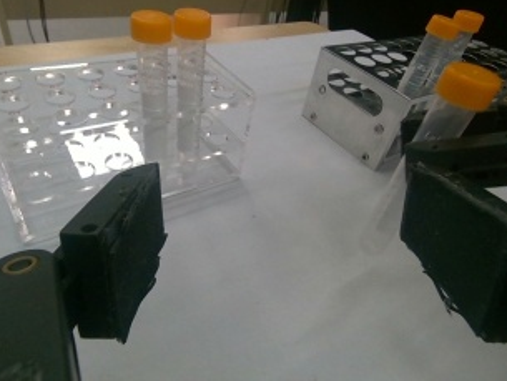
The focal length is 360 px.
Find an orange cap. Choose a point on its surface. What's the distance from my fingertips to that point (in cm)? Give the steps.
Where the fingertips would meet: pixel (278, 201), depth: about 11.2 cm
Orange cap: pixel (467, 85), depth: about 13.2 cm
Forward = object depth - fingertip depth = 13.2 - 11.2 = 2.0 cm
Right of the fingertips: about 7.2 cm
Down from the fingertips: about -4.2 cm
Distance = sqrt(forward^2 + right^2 + down^2) = sqrt(2.0^2 + 7.2^2 + (-4.2)^2) = 8.6 cm
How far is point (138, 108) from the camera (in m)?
0.209
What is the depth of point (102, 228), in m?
0.067
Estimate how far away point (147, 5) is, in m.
1.496
